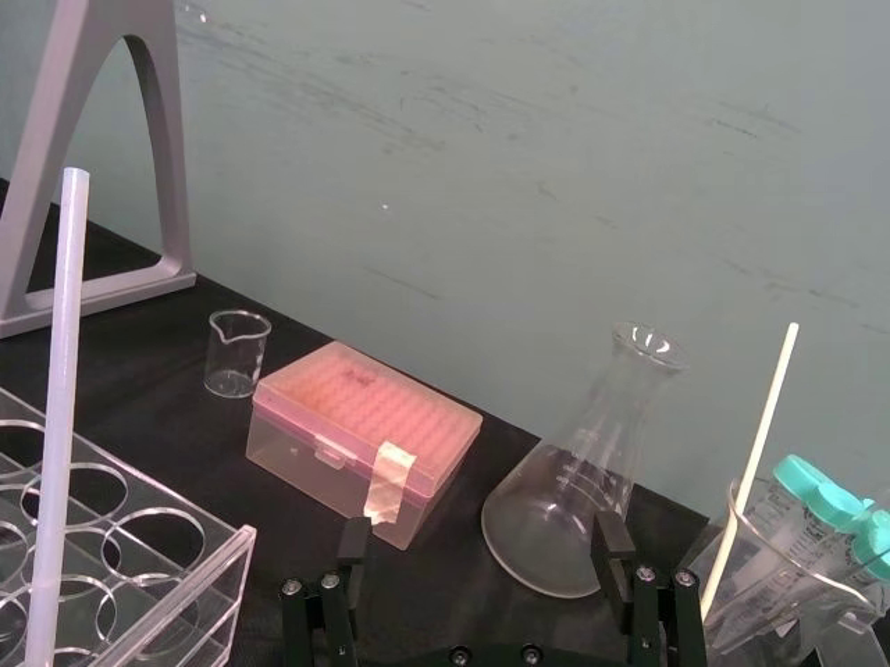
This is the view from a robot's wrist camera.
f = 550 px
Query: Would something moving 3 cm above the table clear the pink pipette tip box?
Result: No.
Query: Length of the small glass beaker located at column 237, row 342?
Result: 5.9 cm.
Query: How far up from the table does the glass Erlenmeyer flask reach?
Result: 14.9 cm.
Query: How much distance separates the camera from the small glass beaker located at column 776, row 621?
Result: 25.8 cm.
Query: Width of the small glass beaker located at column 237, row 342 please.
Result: 3.3 cm.
